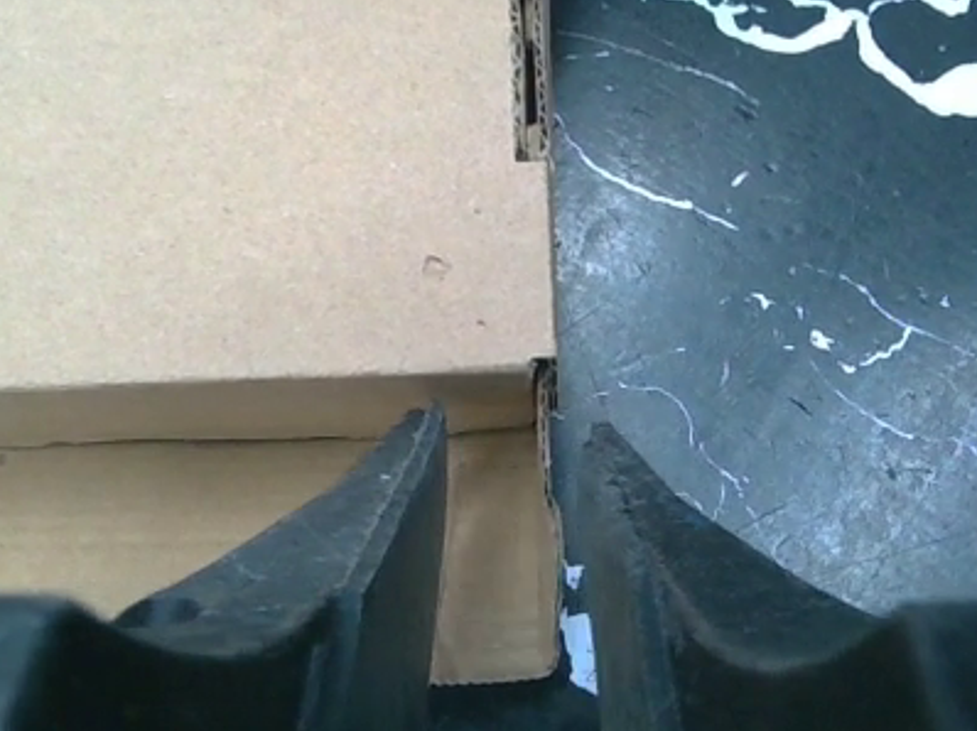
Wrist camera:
Operator: Tell me the along-axis distance from the gripper's tips to the box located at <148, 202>.
(A) 2.4 centimeters (B) 1.4 centimeters
Robot: (A)
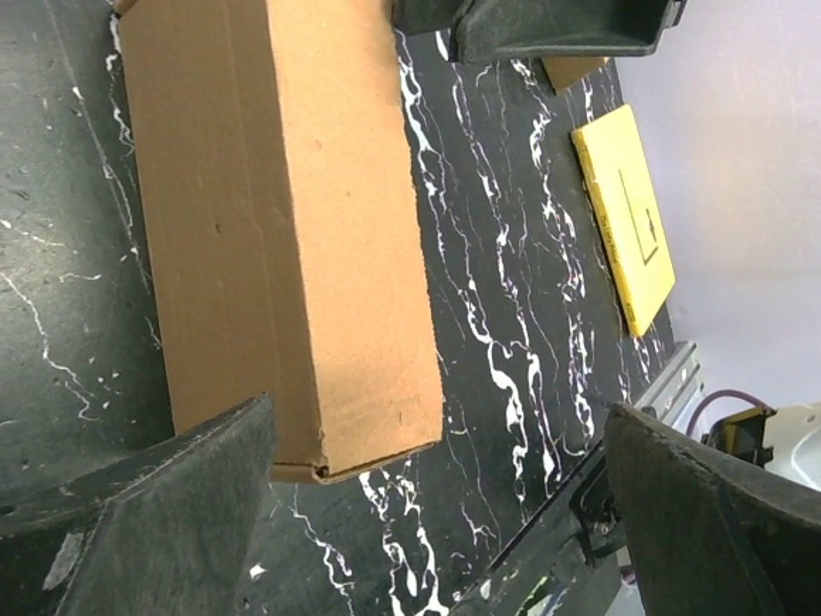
Operator: Tell me the along-axis distance from the gripper's tips to the box located at <272, 152>.
(A) 3.3 centimeters (B) 6.5 centimeters (C) 12.5 centimeters
Robot: (B)
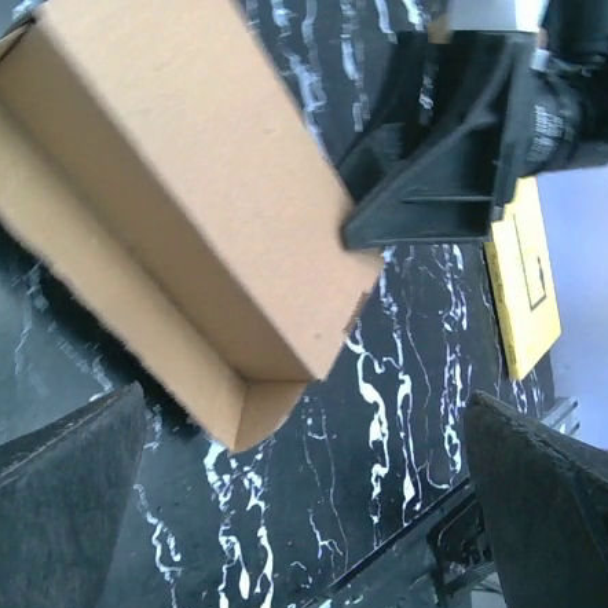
Operator: Tell me the along-axis distance from the gripper's tips to the box located at <132, 138>.
(A) 1.3 centimeters (B) 2.5 centimeters (C) 4.8 centimeters (D) 9.3 centimeters
Robot: (D)
